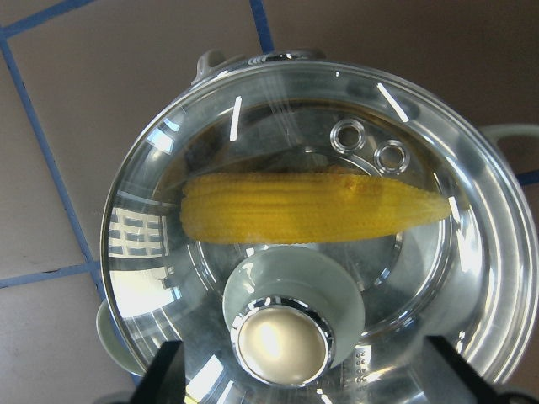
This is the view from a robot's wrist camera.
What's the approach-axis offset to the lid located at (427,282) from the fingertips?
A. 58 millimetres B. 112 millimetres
B
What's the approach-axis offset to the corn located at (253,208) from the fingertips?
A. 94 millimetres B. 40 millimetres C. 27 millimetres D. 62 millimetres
A
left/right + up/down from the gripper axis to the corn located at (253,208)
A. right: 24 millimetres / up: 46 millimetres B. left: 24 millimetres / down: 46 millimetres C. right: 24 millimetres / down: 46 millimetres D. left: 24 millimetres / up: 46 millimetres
D
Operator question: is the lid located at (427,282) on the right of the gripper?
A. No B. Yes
B
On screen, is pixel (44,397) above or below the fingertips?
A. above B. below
B
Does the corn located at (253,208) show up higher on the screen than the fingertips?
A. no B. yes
B
